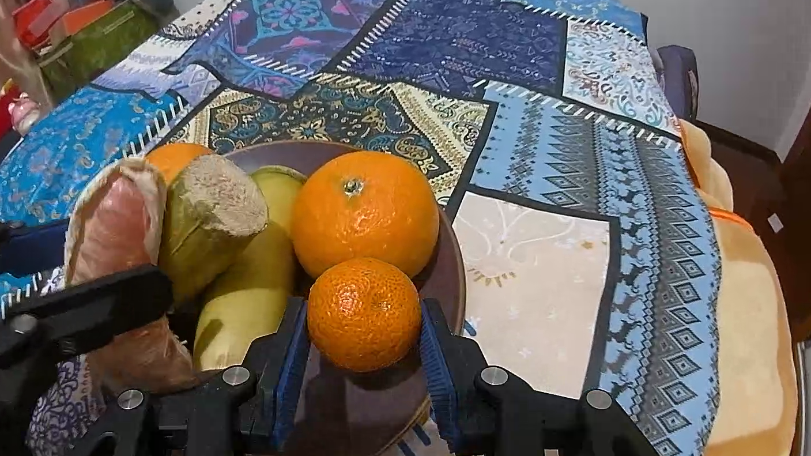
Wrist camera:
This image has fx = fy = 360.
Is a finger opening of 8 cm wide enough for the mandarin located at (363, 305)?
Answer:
yes
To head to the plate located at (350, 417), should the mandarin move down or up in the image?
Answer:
down
